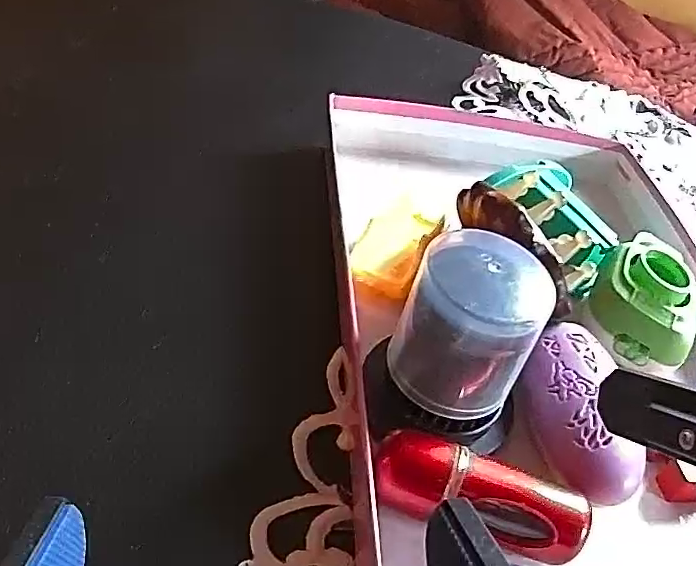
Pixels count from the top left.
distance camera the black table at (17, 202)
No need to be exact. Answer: 27 cm.
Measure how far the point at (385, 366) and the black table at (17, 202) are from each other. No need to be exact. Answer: 20 cm.
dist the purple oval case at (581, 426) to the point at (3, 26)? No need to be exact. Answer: 50 cm.
